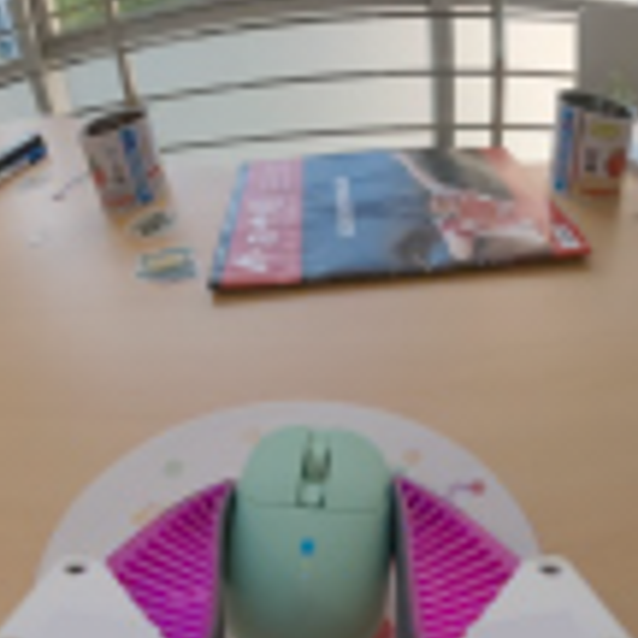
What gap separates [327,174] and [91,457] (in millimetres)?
326

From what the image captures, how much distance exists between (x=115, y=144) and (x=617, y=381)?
441 millimetres

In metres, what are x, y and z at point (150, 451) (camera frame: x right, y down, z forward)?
(-0.087, 0.070, 0.255)

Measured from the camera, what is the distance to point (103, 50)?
5.268 ft

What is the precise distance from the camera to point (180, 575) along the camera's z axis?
0.10 meters

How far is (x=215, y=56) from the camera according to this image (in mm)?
1611

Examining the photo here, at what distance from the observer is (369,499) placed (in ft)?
0.46

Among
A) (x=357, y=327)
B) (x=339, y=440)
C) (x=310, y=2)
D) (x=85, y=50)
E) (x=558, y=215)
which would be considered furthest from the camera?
(x=85, y=50)

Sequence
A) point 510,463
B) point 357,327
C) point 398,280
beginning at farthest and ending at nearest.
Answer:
point 398,280, point 357,327, point 510,463

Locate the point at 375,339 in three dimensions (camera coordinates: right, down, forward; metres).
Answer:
(0.034, 0.012, 0.310)

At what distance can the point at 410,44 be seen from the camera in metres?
1.56

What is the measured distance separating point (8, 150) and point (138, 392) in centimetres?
54.5

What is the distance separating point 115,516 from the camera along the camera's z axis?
0.738ft

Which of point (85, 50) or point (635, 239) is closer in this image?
point (635, 239)

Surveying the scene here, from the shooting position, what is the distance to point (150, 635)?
0.08 m

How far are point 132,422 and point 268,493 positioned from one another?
0.545 ft

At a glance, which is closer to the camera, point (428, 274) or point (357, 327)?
point (357, 327)

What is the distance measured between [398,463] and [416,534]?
116 millimetres

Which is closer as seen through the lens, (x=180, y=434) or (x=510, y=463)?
(x=510, y=463)

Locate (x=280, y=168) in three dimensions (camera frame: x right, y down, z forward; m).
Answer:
(-0.037, -0.147, 0.490)

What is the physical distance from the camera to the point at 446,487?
224 mm

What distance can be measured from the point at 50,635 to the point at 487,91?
189.5 cm

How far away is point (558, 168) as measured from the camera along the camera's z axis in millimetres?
405
